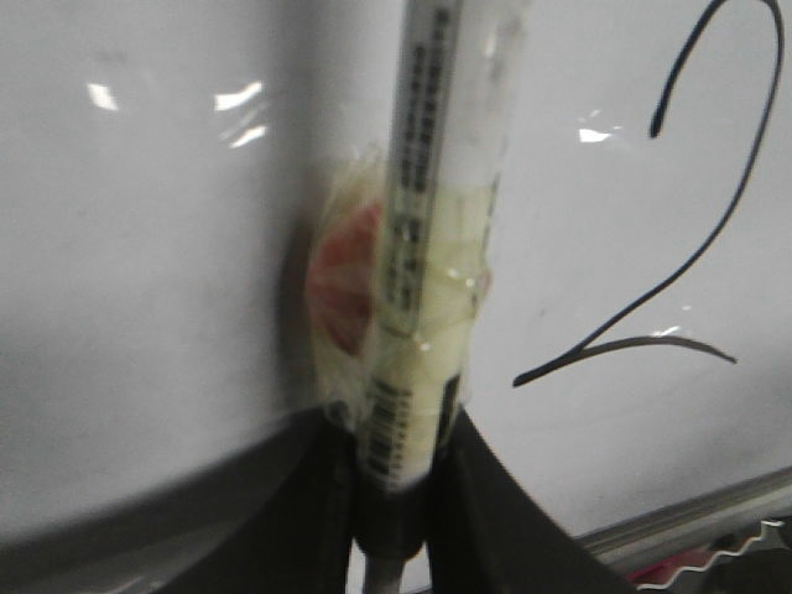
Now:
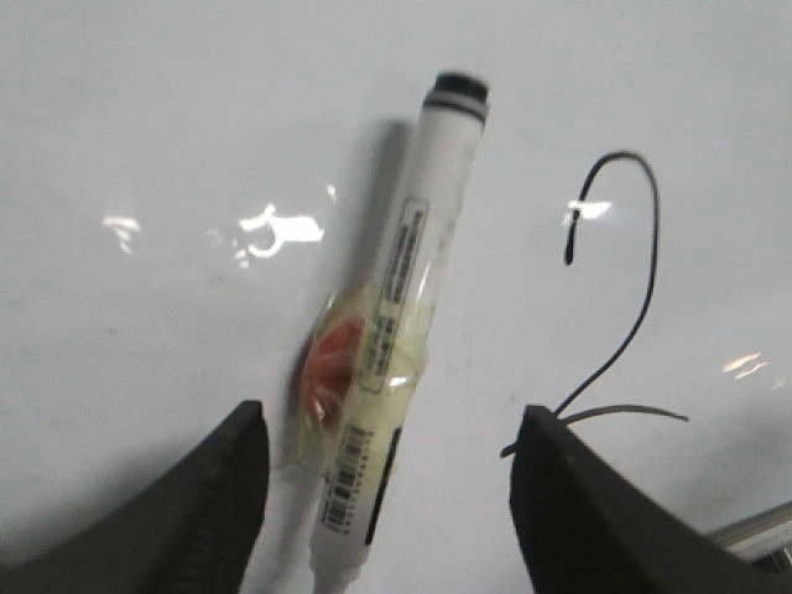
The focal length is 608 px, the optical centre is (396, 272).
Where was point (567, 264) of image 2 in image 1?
[651, 138]
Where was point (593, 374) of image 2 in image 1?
[646, 293]
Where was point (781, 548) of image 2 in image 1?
[790, 511]
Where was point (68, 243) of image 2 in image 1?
out of view
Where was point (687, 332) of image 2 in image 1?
[764, 255]
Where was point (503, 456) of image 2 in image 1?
[515, 384]
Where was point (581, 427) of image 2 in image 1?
[613, 359]
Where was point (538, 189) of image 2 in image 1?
[639, 14]
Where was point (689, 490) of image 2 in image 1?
[715, 441]
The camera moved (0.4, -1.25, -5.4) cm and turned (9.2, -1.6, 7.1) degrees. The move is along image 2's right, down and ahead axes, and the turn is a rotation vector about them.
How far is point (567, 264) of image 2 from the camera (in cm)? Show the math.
In image 1: (651, 138)
Lens distortion: small
Corrected for the turn = (651, 138) rotated by (-9.2, 1.6, -7.1) degrees = (652, 206)
Parallax in x = 652 - 567 = 85 px
Pixels from centre = 652 - 396 = 256 px
Depth = (focal length * move right - pixels from centre * move ahead) / parallax = (608 * 0.4 - 256 * (-5.4)) / 85 = (243.2 - (-1382.4)) / 85 = 1625.6 / 85 = 19.1 cm
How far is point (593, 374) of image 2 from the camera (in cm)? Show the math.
In image 1: (646, 293)
Lens distortion: small
Corrected for the turn = (646, 293) rotated by (-9.2, 1.6, -7.1) degrees = (677, 359)
Parallax in x = 677 - 593 = 84 px
Pixels from centre = 677 - 396 = 281 px
Depth = (focal length * move right - pixels from centre * move ahead) / parallax = (608 * 0.4 - 281 * (-5.4)) / 84 = (243.2 - (-1517.4)) / 84 = 1760.6 / 84 = 21.0 cm
